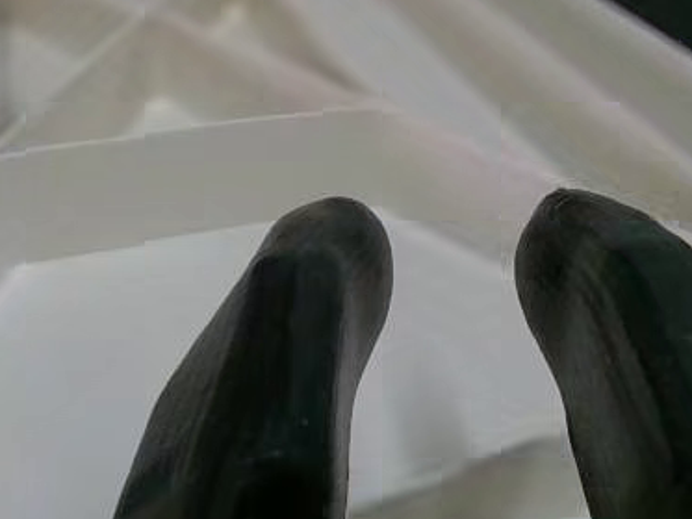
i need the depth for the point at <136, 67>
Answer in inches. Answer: approx. 10 in
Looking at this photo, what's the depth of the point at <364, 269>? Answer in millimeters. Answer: approx. 88 mm
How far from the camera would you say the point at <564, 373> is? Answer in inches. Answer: approx. 3 in
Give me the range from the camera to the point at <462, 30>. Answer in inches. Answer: approx. 12 in
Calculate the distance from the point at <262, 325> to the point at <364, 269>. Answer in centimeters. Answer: approx. 2 cm
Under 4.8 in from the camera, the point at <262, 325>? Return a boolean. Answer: true
